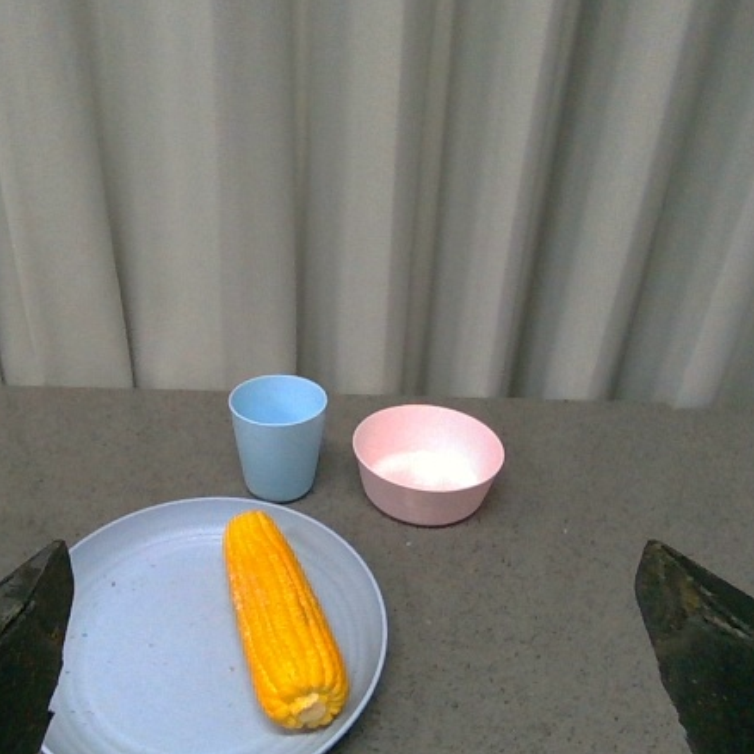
Quick one: lateral offset from the jaws to the corn at <284, 618> (cm)? Answer in a sentence. -> For the fingers to line up with the corn at <284, 618>, the hand should shift 0.9 cm left.
Left of the end effector or right of it, where's the cup at <279, 434>? Answer in a sentence. -> To grasp the cup at <279, 434>, the jaws have to slide left.
For the hand to aim right at the corn at <284, 618>, up or down according to its camera? Answer in a sentence. -> From the wrist cam's viewpoint, getting the tool on the corn at <284, 618> means going down.
If the hand keeps moving straight where it points, how far until the fingertips are level with the cup at <279, 434> (cm)? Answer in a sentence. -> The forward offset of the cup at <279, 434> from the gripper's fingertips along the gripper's pointing direction is 35.7 cm.
If the gripper moves 29 cm in the direction it points, is it still short of the corn at <284, 618>, or not? (Y/N) -> N
